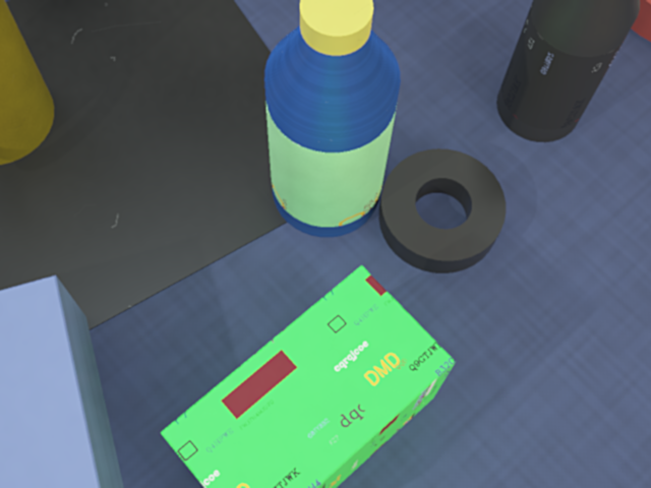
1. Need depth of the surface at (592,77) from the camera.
The distance from the camera to the surface at (592,77) is 45.9 cm.
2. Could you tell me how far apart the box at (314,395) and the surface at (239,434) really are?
The real-world distance between the box at (314,395) and the surface at (239,434) is approximately 3.7 cm.
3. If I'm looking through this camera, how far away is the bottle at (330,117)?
From the lens, the bottle at (330,117) is about 37.9 cm away.
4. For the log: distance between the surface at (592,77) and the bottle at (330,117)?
Straight-line distance, the surface at (592,77) to the bottle at (330,117): 16.6 cm.
